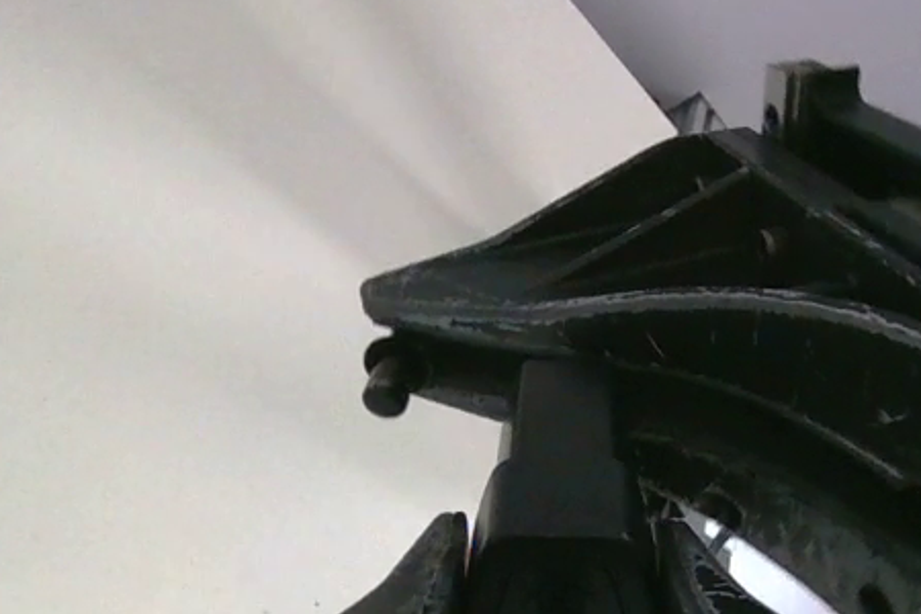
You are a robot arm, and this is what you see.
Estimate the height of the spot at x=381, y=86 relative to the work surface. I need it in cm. ~0 cm
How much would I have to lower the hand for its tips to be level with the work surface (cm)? ~22 cm
